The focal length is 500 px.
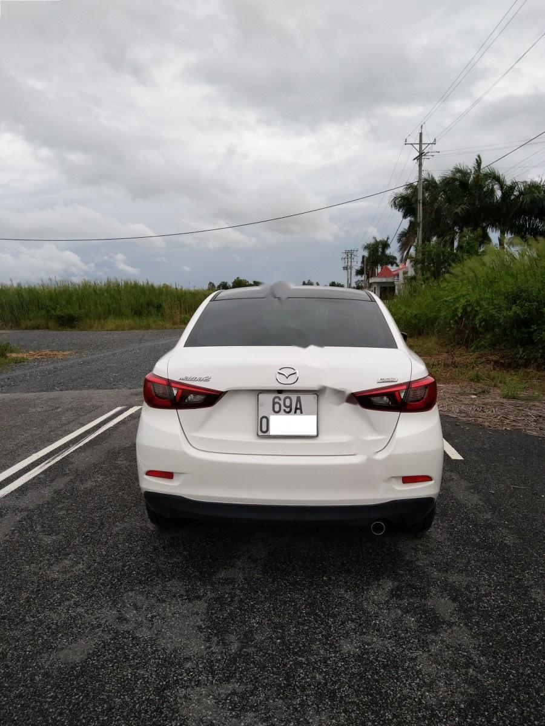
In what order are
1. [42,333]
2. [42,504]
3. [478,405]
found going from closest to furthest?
[42,504]
[478,405]
[42,333]

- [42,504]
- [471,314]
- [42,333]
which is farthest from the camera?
[42,333]

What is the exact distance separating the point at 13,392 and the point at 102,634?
7.31 metres

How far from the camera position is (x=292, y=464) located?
2.32 meters

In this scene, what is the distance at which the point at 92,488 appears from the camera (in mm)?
3867

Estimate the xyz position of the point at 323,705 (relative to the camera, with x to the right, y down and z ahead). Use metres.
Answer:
(0.18, 1.22, 1.78)

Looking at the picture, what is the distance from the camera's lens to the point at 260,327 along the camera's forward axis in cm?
291

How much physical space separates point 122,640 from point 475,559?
1.88 m

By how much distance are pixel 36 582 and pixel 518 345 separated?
8654mm

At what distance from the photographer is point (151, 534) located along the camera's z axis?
3.10 metres

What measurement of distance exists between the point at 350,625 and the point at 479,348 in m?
8.69

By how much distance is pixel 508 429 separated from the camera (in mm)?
5609

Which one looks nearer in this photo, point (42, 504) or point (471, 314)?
point (42, 504)

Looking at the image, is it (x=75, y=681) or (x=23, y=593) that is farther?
(x=23, y=593)

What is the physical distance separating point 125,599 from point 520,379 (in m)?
7.34

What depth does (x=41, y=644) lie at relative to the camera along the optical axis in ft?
6.91

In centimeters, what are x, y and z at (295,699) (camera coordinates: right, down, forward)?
(8, 122, 181)

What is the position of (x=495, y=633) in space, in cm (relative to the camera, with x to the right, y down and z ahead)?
(96, 117, 214)

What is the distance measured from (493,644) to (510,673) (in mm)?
160

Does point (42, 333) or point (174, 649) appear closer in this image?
point (174, 649)

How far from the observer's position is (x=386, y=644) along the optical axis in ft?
6.85

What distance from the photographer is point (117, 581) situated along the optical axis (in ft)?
8.40

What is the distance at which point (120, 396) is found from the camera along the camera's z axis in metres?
7.66
